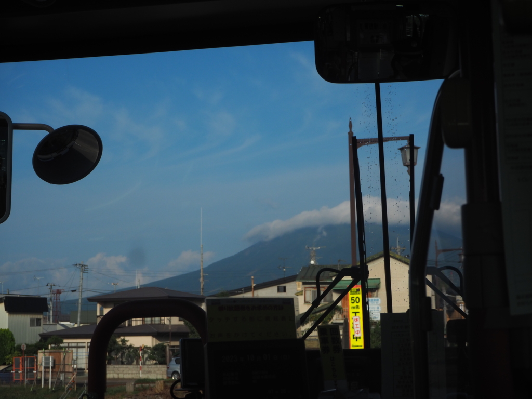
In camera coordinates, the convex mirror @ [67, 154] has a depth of 2.61 metres.
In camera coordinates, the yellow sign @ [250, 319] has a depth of 2.35 metres.
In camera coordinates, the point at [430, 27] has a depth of 2.26 metres.
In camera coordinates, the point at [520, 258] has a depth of 2.03 metres.
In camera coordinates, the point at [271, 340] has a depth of 2.35 metres.
